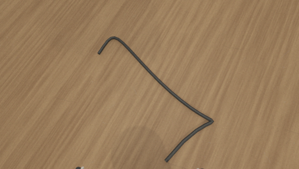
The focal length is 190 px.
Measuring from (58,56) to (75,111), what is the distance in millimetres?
129

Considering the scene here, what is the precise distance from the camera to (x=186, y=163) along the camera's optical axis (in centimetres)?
29.9

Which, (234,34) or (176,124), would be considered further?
(234,34)

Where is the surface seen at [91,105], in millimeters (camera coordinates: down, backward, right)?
(39, -347, -106)

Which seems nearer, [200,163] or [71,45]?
[200,163]

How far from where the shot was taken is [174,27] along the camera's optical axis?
0.39 meters

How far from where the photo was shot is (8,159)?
0.33 metres

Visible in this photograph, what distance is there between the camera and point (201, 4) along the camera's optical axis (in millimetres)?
403

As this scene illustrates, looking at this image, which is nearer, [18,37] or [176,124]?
[176,124]

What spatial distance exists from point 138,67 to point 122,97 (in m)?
0.07

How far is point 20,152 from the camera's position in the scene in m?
0.33

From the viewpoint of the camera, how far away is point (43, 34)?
1.361 ft

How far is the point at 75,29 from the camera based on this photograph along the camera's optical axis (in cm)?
41.2

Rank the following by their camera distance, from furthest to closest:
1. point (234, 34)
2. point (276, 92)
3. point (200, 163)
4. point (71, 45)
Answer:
1. point (71, 45)
2. point (234, 34)
3. point (276, 92)
4. point (200, 163)

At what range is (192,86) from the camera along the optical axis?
1.122ft

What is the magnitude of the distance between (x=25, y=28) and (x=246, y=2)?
0.49 meters

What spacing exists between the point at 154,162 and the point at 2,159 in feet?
0.87

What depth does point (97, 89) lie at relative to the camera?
35.7 centimetres

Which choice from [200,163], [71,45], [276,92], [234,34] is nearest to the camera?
[200,163]

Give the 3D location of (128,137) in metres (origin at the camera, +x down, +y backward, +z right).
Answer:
(0.091, -0.321, -0.035)

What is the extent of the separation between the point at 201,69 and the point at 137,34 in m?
0.15

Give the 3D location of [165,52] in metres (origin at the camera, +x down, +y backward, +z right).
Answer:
(-0.063, -0.371, 0.031)

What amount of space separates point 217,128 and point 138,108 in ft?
0.45
